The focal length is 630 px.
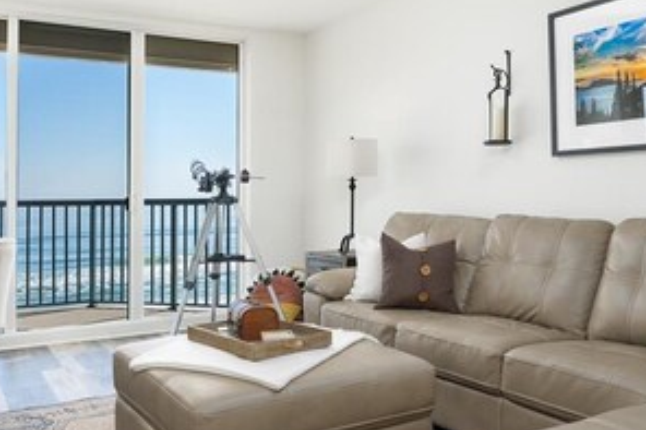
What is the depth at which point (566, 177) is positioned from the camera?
3351 mm

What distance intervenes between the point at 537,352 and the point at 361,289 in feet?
4.00

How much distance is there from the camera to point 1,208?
4.48 meters

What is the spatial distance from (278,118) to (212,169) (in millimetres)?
719

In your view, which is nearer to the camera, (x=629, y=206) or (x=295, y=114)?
(x=629, y=206)

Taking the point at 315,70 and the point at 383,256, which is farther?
the point at 315,70

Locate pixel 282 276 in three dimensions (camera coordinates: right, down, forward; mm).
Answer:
(-200, 285, 2970)

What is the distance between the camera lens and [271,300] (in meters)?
2.51

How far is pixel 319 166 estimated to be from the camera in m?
5.36

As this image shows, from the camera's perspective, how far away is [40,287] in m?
4.97

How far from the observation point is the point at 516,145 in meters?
3.60

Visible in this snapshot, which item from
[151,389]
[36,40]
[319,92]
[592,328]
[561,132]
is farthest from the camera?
[319,92]

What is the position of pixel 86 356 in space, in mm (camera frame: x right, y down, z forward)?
(-1585, 938, 4118)

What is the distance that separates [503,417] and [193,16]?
147 inches

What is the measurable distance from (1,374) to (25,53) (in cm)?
229

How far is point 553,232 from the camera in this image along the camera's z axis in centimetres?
310

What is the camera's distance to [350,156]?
4.35m

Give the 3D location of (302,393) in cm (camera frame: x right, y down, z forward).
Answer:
(-7, 56, 198)

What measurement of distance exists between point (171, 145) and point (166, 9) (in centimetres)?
110

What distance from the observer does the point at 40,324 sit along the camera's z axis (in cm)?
472

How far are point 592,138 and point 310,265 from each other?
208cm

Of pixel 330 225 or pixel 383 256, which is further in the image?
pixel 330 225

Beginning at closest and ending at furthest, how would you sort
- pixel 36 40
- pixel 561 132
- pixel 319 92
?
pixel 561 132
pixel 36 40
pixel 319 92
